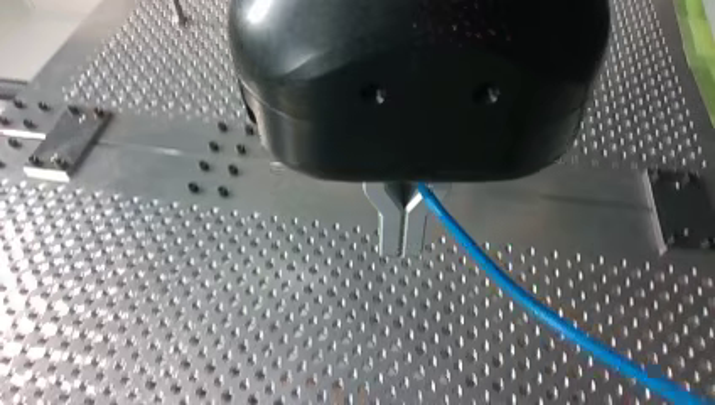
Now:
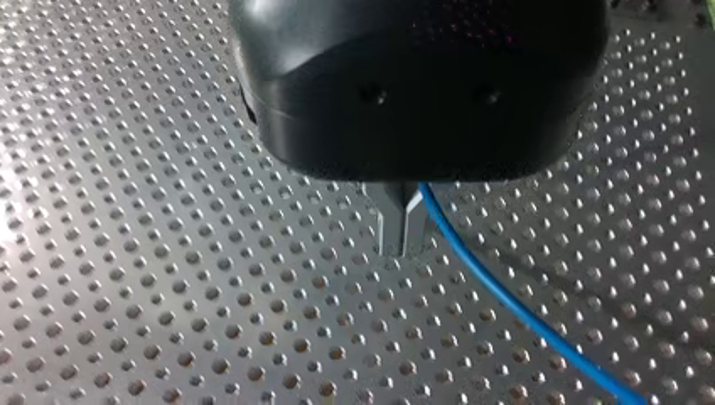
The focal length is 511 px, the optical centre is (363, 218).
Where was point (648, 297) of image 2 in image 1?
out of view
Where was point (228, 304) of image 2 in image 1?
out of view
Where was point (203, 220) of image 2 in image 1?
out of view
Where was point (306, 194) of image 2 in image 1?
out of view
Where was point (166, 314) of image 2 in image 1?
out of view
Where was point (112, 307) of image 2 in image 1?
out of view
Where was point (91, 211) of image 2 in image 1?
out of view
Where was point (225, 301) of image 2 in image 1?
out of view
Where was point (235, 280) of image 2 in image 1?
out of view
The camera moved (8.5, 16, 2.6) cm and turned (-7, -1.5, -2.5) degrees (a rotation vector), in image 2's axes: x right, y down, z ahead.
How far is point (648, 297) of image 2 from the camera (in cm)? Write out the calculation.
In image 1: out of view, so can't triangulate
Estimated depth ≈ 30.3 cm
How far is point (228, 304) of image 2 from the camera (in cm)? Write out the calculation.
In image 1: out of view, so can't triangulate
Estimated depth ≈ 30.1 cm
